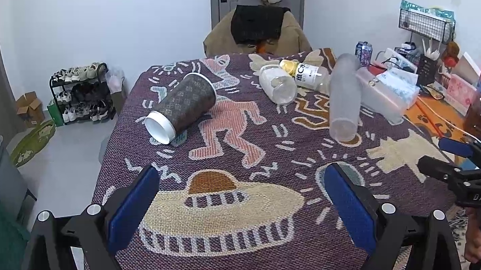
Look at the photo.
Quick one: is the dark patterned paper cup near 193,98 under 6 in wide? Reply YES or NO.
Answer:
YES
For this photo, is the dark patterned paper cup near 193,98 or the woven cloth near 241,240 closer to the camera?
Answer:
the woven cloth
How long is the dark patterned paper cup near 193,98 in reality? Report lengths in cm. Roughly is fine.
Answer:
about 15 cm
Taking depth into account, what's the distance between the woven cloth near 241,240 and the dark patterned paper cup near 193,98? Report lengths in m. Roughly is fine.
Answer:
about 0.25 m
